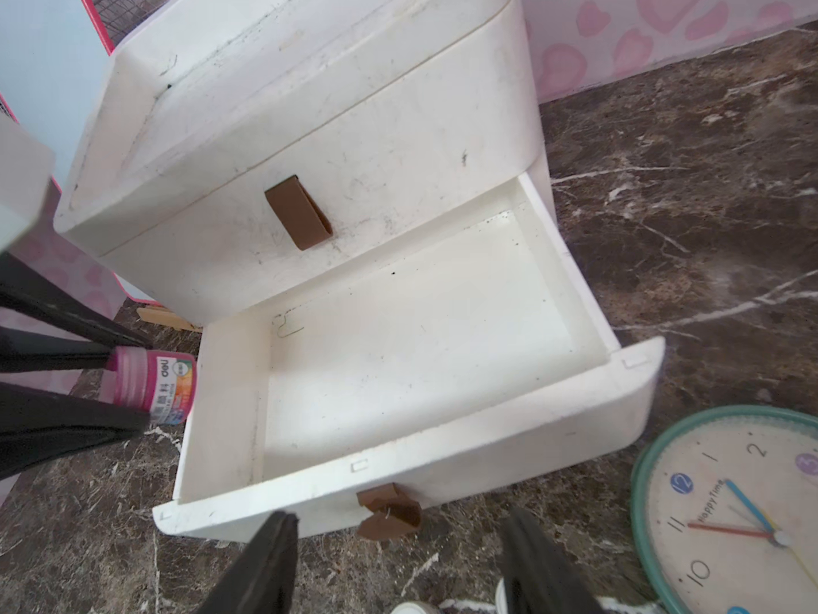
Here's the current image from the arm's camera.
Give the horizontal offset in the image from the fingertips to the magenta can. A rough figure will do.
Answer: left 11 cm
Should you shift left or right to be lined up with the round clock?
Answer: right
Tell me how far into the scene the magenta can sits, measured from the camera. A rough figure will do.
Answer: 18 cm
